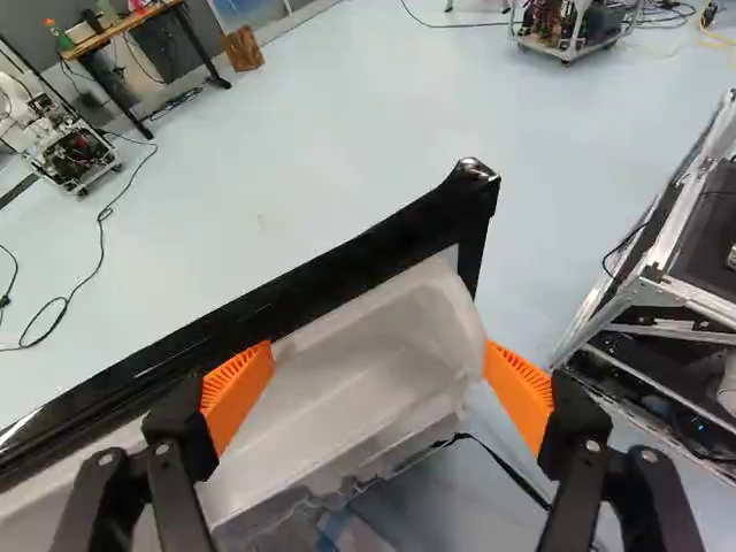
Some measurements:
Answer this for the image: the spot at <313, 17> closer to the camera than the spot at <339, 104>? nope
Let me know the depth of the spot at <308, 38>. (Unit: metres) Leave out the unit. 2.88
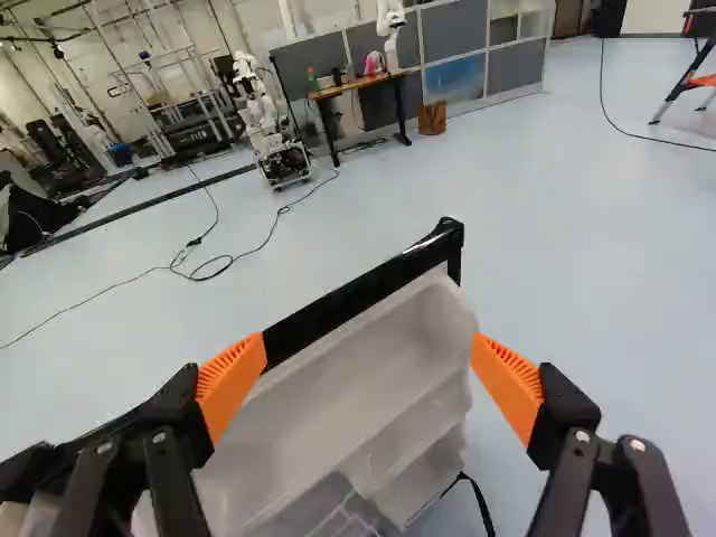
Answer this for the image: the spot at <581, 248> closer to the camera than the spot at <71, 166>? yep
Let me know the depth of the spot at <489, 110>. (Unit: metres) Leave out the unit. 3.42
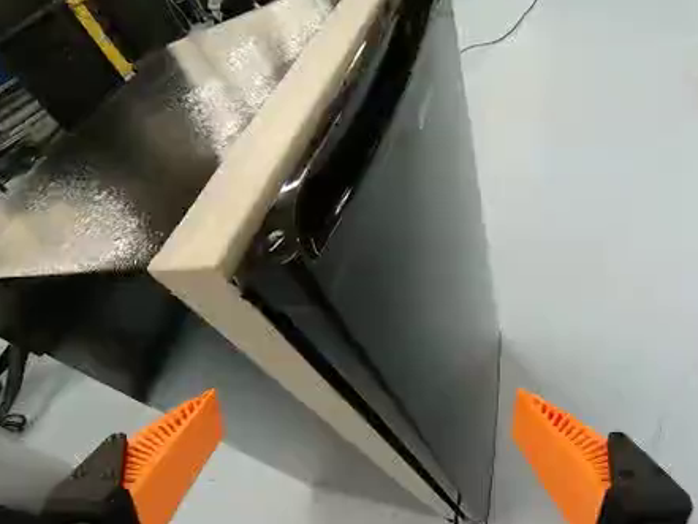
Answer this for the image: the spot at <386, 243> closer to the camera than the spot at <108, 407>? yep
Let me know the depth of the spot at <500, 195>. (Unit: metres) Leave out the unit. 1.30
